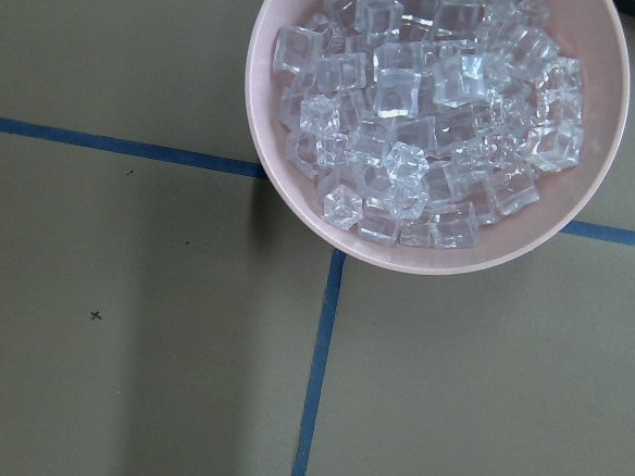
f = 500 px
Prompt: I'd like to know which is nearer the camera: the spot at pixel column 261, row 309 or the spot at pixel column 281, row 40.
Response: spot at pixel column 281, row 40

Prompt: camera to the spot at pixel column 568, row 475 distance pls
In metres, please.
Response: 0.374

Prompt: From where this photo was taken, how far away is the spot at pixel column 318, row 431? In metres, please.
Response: 0.371

